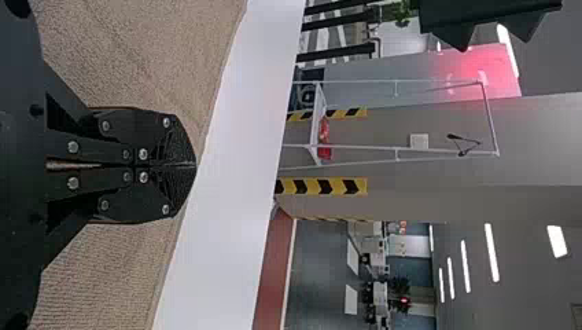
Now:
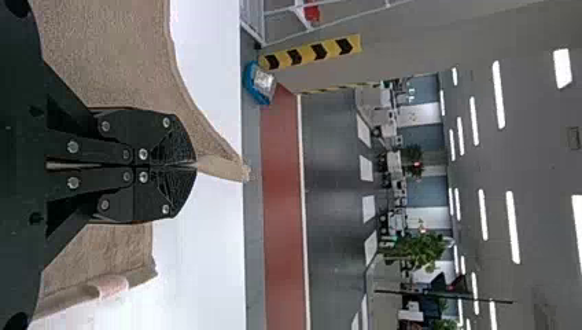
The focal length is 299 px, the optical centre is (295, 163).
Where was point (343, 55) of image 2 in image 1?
[348, 195]
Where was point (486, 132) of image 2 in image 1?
[478, 281]
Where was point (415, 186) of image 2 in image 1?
[400, 325]
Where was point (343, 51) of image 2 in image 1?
[349, 191]
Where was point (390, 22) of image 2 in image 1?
[398, 174]
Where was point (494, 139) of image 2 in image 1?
[488, 290]
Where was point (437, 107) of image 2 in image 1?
[426, 241]
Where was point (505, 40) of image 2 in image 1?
[506, 209]
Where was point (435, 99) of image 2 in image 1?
[425, 233]
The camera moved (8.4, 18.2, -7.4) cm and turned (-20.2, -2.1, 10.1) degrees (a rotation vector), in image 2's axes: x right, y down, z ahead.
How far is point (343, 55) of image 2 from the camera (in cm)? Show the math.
In image 1: (348, 195)
Lens distortion: small
With the camera's turn undone = (348, 195) rotated by (20.2, 2.1, -10.1) degrees = (357, 77)
Disparity in y = 77 − 55 = 22 px
Pixels from centre = 77 − 163 = -86 px
Depth = (focal length × move down − pixels from centre × move ahead) / disparity = (299 × 18.2 − (-86) × (-7.4)) / 22 = (5441.8 − 636.4) / 22 = 4805.4 / 22 = 218.4 cm
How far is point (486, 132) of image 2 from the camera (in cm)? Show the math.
In image 1: (478, 281)
Lens distortion: small
With the camera's turn undone = (478, 281) rotated by (20.2, 2.1, -10.1) degrees = (491, 139)
Disparity in y = 139 − 132 = 7 px, too small to triangulate
Depth ≈ 674.2 cm
